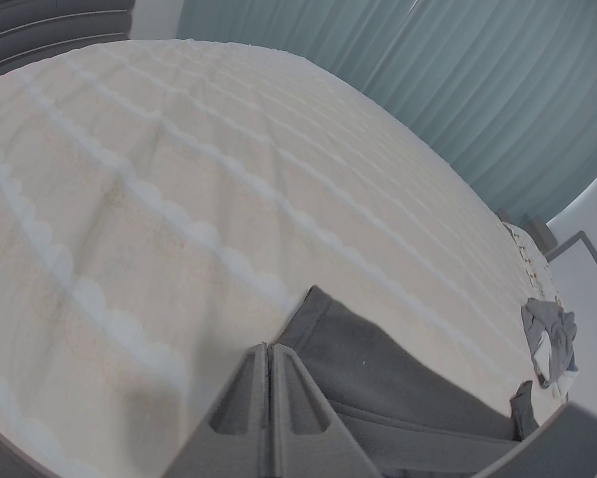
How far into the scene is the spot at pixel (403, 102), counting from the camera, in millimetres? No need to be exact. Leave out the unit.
1164

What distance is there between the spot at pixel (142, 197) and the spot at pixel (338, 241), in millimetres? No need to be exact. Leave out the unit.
169

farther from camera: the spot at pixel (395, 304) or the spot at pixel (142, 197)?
spot at pixel (395, 304)

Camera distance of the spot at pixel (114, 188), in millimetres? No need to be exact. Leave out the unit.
118

